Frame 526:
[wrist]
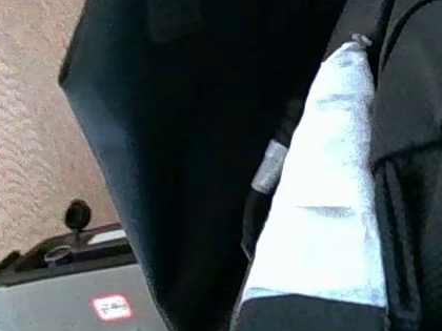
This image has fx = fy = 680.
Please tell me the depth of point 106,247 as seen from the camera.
About 60.6 cm
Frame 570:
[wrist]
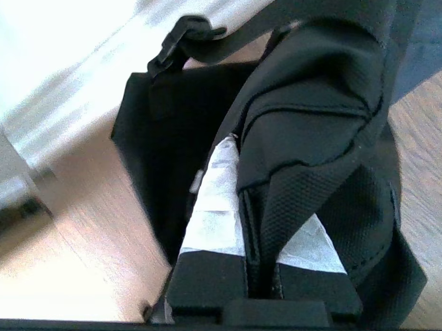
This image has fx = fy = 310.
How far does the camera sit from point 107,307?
About 83.7 cm
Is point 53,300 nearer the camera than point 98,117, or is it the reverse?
Point 98,117
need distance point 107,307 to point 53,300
About 17.7 cm
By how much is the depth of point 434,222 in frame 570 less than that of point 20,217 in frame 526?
35.5 cm
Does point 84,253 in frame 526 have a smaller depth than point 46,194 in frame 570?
Yep
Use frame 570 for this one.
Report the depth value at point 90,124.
About 54.0 cm
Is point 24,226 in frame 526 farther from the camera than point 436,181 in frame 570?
Yep
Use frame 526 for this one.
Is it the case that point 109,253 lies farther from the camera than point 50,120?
Nope
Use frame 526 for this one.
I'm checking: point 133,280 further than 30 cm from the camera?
Yep
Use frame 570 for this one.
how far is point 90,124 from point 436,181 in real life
About 61.1 cm
